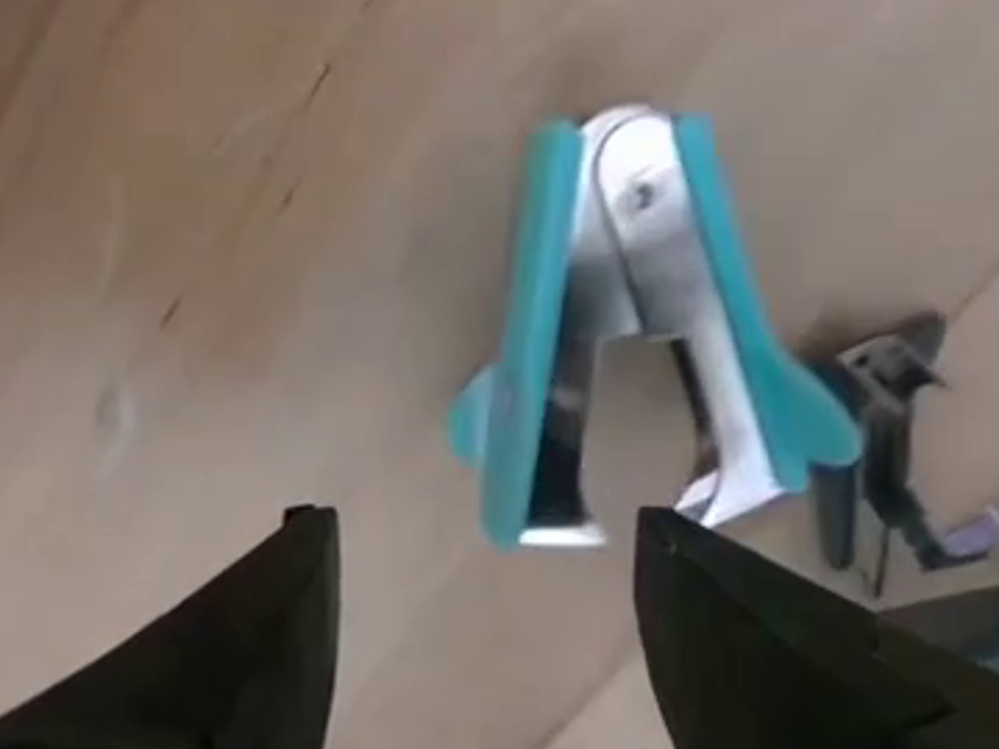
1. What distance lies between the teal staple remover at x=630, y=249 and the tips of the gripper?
40 millimeters in a straight line.
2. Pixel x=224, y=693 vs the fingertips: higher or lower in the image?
Pixel x=224, y=693 is lower in the image.
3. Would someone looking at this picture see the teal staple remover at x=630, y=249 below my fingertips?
No.
